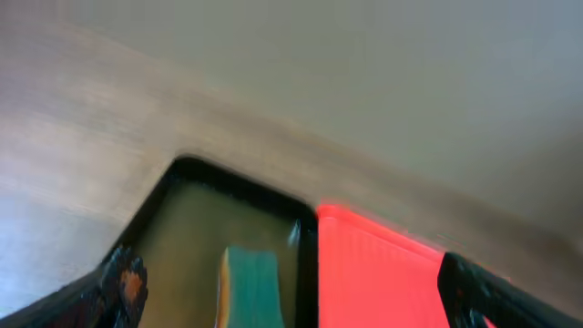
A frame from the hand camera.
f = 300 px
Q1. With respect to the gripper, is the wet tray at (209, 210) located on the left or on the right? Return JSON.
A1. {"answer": "left"}

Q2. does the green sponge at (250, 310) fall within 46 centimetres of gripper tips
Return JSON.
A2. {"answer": true}

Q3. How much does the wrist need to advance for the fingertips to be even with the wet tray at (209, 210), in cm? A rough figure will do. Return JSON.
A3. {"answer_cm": 22}

